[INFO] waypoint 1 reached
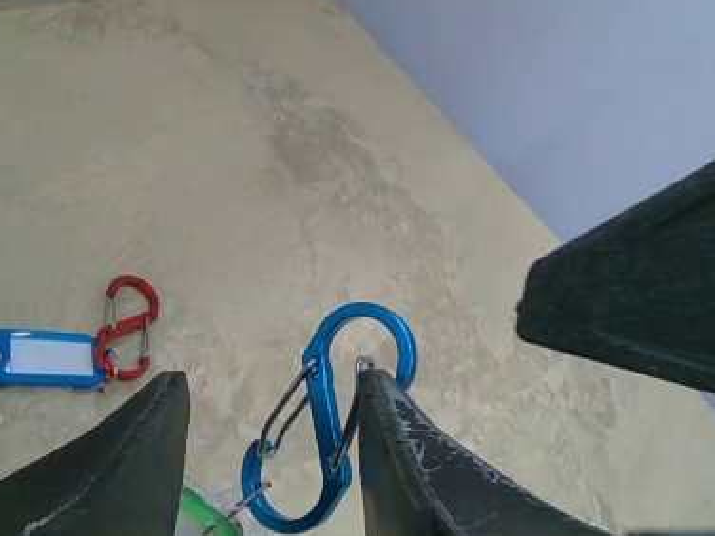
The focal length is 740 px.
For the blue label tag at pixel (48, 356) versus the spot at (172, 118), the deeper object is the spot at (172, 118).
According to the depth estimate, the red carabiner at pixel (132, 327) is 293 mm from the camera.
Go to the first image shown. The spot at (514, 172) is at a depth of 576 mm.
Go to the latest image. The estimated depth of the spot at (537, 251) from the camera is 518 mm.
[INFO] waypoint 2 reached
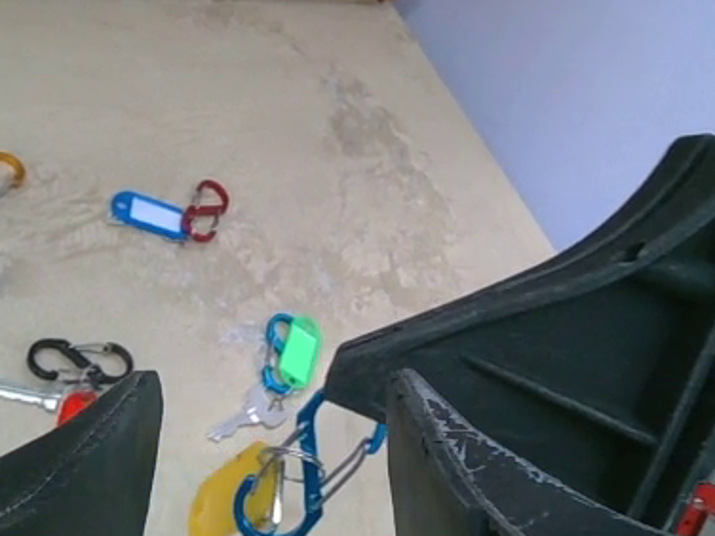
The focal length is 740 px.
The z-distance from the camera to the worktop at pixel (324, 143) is 552 mm.
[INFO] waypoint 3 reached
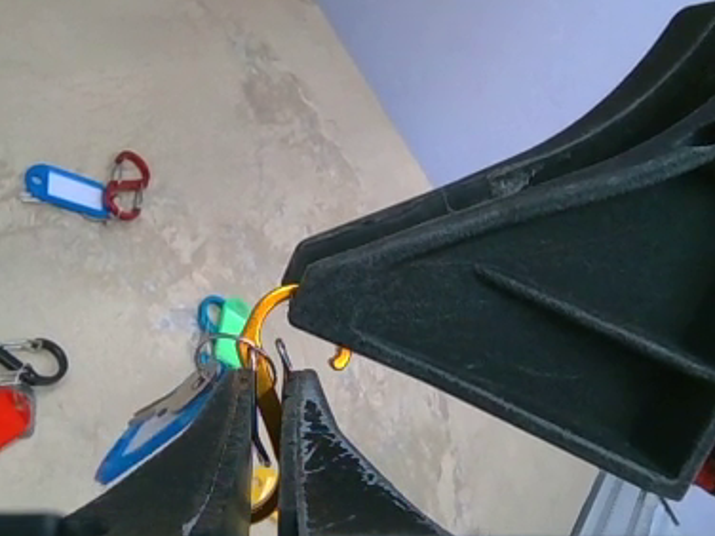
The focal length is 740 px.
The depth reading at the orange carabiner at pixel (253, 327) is 149 mm.
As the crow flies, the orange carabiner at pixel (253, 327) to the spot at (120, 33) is 379 mm.
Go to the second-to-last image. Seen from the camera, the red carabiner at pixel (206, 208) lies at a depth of 443 mm.
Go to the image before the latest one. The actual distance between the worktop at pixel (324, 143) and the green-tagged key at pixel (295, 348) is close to 187 mm.
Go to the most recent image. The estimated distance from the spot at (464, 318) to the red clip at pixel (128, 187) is 303 mm.
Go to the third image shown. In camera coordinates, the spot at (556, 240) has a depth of 141 mm.
